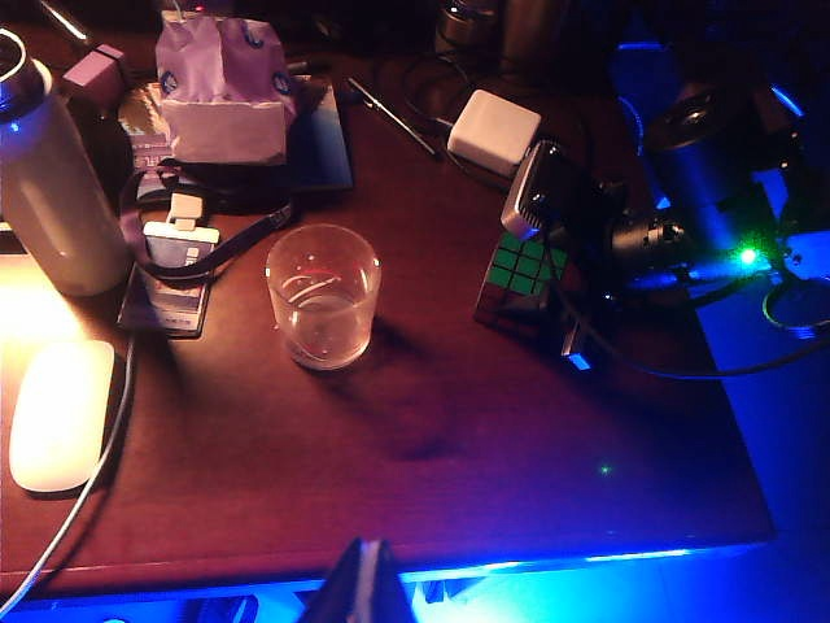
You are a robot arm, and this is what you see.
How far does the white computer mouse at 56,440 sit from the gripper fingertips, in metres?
0.397
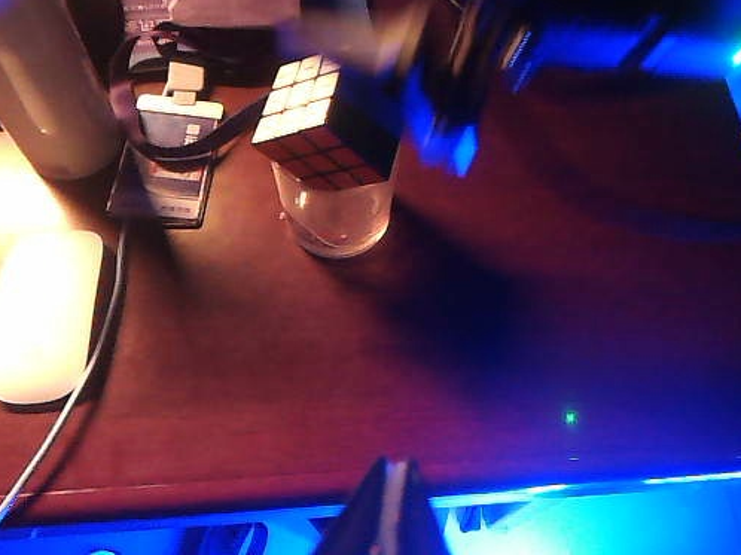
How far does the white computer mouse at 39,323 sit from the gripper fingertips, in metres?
0.400
